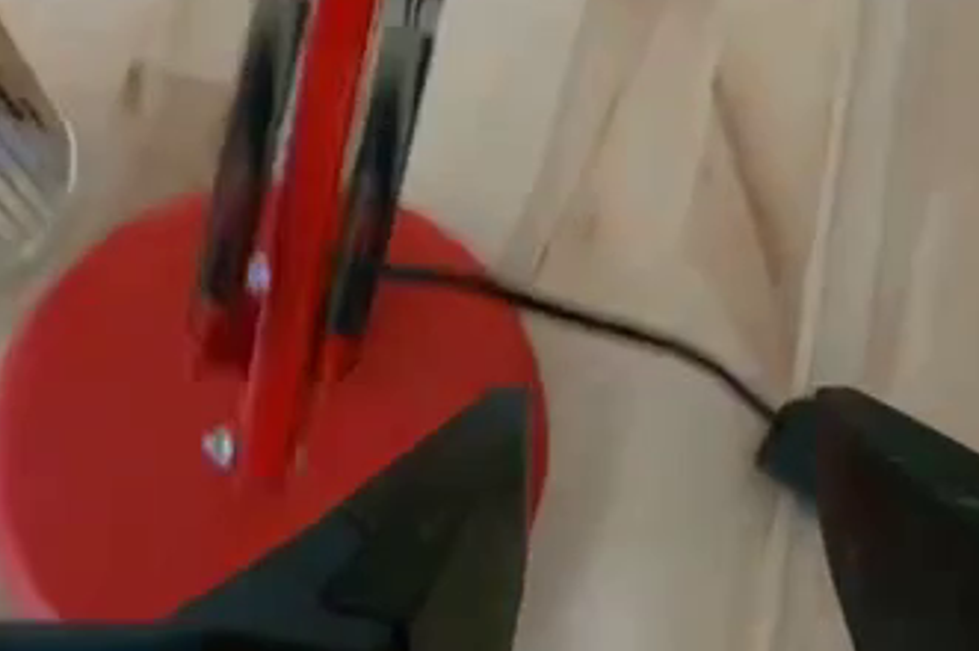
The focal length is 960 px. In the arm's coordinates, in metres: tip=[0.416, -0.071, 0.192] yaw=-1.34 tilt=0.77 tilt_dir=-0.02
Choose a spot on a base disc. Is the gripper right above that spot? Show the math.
Base disc: at (122, 522)
Spot straight below the gripper: (472, 571)
Offset right in the image ~ -0.092 m
Offset up in the image ~ 0.008 m
Image right, in the arm's axes = (cos(yaw), sin(yaw)) = (cos(-1.34), sin(-1.34)) = (0.229, -0.973)
Image up, in the arm's axes = (-sin(yaw), cos(yaw)) = (0.973, 0.229)
Move = offset right * image right + offset up * image up = -0.092 * (0.229, -0.973) + 0.008 * (0.973, 0.229) = (-0.013, 0.091) m
Target = tip + move = (0.416, -0.071) + (-0.013, 0.091) = (0.403, 0.020) m
Length of the move = sqrt((-0.013)**2 + 0.091**2) = 0.092 m
Lined up (within 0.02 m)? 0.092 >= 0.02, so no
